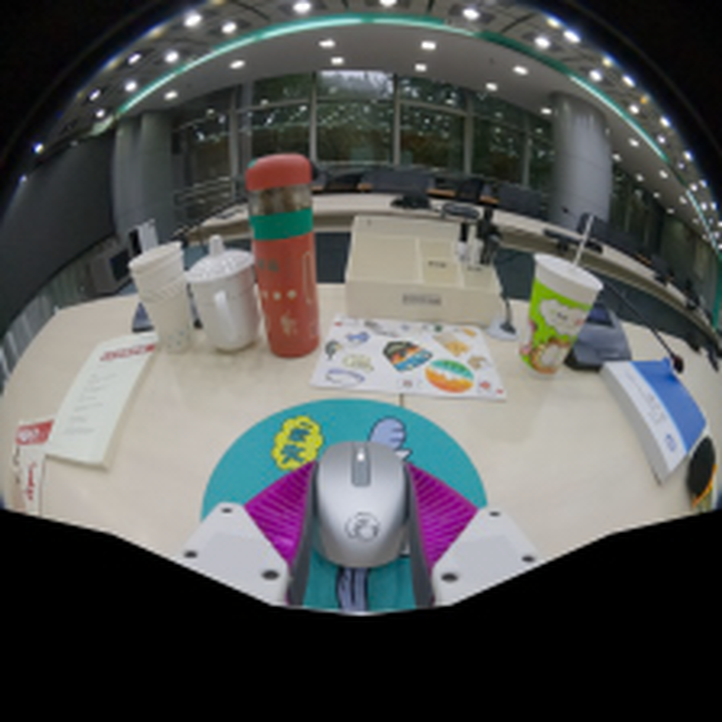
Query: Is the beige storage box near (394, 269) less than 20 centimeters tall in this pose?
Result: yes
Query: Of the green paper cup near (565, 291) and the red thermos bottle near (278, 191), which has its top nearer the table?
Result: the green paper cup
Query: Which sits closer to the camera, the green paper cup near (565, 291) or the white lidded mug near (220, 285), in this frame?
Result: the green paper cup
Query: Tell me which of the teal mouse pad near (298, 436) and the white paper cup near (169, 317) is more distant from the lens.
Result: the white paper cup
